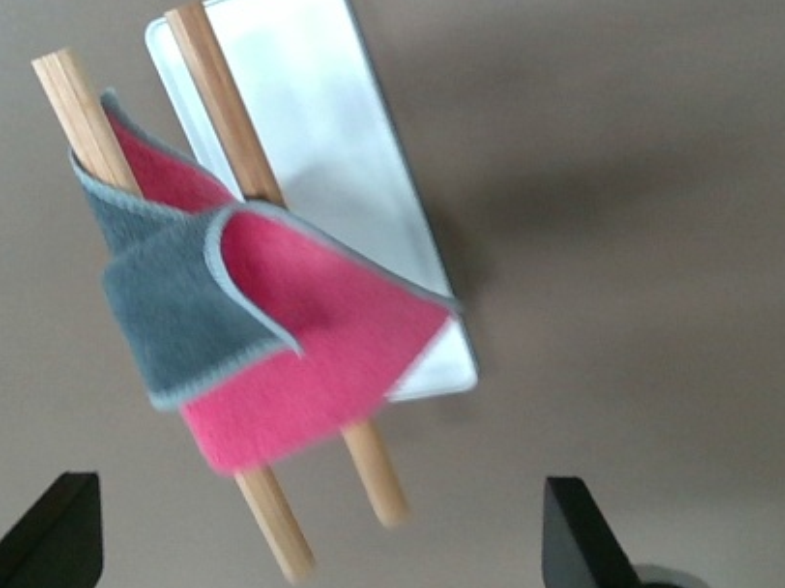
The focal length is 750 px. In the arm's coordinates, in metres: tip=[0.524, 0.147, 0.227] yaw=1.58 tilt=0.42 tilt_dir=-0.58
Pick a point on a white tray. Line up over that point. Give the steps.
White tray: at (329, 105)
Going straight down, the gripper lands at: (466, 131)
Error right in the picture ≈ -0.069 m
Error up in the picture ≈ 0.012 m
Picture right, in the arm's axes = (cos(yaw), sin(yaw)) = (cos(1.58), sin(1.58)) = (-0.009, 1.000)
Picture up, in the arm's axes = (-sin(yaw), cos(yaw)) = (-1.000, -0.009)
Move = error right × picture right + error up × picture up = -0.069 × (-0.009, 1.000) + 0.012 × (-1.000, -0.009) = (-0.011, -0.069) m
Goal = tip + move = (0.524, 0.147) + (-0.011, -0.069) = (0.513, 0.078) m
Distance to move = √((-0.011)² + (-0.069)²) = 0.070 m
Already lined up (within 0.02 m)? 0.070 ≥ 0.02, so no
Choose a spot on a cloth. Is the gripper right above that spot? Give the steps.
Cloth: at (271, 345)
Going straight down, the gripper lands at: (466, 131)
Error right in the picture ≈ -0.053 m
Error up in the picture ≈ -0.040 m
Picture right, in the arm's axes = (cos(yaw), sin(yaw)) = (cos(1.58), sin(1.58)) = (-0.009, 1.000)
Picture up, in the arm's axes = (-sin(yaw), cos(yaw)) = (-1.000, -0.009)
Move = error right × picture right + error up × picture up = -0.053 × (-0.009, 1.000) + (-0.040) × (-1.000, -0.009) = (0.040, -0.053) m
Goal = tip + move = (0.524, 0.147) + (0.040, -0.053) = (0.564, 0.094) m
Distance to move = √(0.040² + (-0.053)²) = 0.066 m
Lined up (within 0.02 m)? 0.066 ≥ 0.02, so no
